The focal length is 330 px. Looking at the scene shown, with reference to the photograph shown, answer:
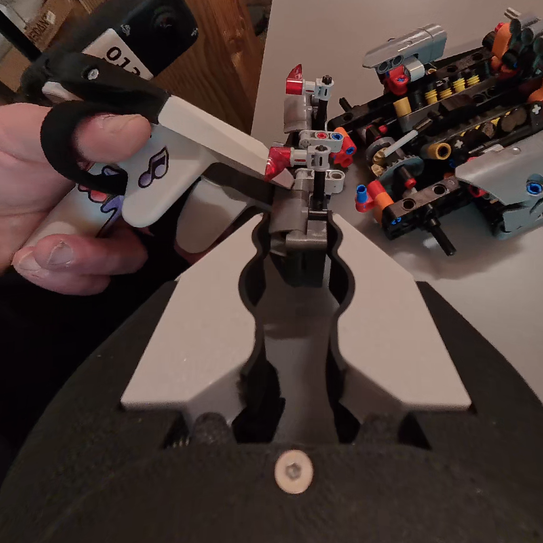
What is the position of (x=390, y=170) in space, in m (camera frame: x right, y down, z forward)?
(0.060, -0.052, 0.156)

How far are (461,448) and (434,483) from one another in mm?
11

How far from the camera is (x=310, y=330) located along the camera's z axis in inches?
6.61

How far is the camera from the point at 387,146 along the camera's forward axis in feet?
0.525

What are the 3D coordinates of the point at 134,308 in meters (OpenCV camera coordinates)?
(-0.084, 0.021, 0.211)

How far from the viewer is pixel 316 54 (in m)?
0.238

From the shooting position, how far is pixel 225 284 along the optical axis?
3.67 inches

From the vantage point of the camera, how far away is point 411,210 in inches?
5.72

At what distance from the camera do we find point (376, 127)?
17.1 centimetres

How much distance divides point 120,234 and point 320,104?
12.8 centimetres

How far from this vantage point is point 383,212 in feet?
0.504

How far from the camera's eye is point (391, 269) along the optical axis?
0.096 metres

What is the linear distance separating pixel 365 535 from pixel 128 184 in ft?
0.518

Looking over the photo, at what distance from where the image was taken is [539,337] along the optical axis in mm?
138

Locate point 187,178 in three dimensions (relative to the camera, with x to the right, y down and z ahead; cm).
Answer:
(-3.7, -4.3, 14.7)
